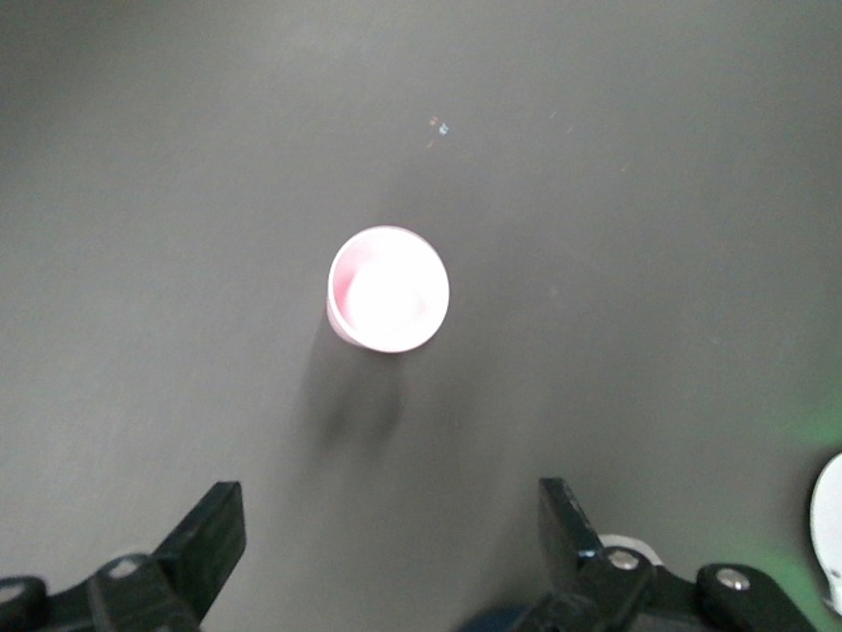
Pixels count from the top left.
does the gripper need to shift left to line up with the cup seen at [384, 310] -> yes
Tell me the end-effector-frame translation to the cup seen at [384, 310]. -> left: 0.7 in; up: 2.1 in; forward: 7.9 in
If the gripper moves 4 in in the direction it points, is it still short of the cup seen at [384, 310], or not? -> yes
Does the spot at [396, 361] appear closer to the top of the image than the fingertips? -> yes
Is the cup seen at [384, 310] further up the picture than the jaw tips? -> yes
